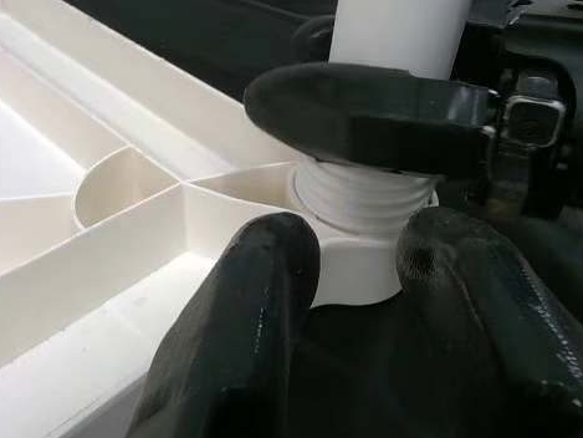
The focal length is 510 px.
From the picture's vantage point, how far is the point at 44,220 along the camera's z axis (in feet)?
0.518

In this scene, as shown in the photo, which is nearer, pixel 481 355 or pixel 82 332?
pixel 481 355

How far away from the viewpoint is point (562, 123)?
107 millimetres

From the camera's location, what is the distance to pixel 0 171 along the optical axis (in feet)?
0.690

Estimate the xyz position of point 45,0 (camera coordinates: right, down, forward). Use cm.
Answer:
(-14.6, -13.0, 29.9)

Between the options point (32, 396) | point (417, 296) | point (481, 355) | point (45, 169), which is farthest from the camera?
point (45, 169)

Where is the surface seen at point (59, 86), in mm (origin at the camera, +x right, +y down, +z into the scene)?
(-120, -68, 262)

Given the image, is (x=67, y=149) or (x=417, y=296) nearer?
(x=417, y=296)

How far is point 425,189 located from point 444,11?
0.047 meters

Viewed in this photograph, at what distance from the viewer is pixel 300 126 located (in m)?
0.125

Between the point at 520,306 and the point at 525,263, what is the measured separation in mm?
12

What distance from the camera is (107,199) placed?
16.8 centimetres

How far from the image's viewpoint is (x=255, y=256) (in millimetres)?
76

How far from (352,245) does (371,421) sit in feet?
0.169

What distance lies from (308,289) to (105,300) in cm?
7.9

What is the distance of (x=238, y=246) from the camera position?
3.23 inches

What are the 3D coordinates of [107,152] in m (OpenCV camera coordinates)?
(-0.071, -0.026, 0.197)

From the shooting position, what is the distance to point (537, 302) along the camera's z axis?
6.3 cm

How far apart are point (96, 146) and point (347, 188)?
4.45 inches

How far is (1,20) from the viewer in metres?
0.337

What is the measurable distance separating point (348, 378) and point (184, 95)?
140 millimetres

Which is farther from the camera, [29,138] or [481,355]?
[29,138]

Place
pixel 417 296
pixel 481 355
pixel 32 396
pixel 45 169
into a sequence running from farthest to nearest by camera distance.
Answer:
pixel 45 169 → pixel 32 396 → pixel 417 296 → pixel 481 355
